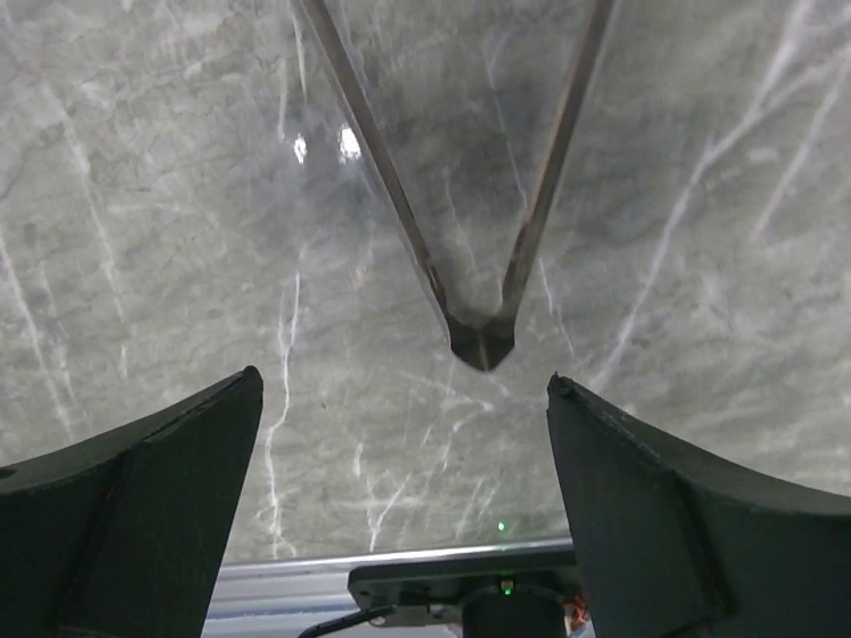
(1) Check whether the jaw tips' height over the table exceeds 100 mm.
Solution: no
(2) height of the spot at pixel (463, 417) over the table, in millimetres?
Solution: about 0 mm
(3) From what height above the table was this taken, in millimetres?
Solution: about 160 mm
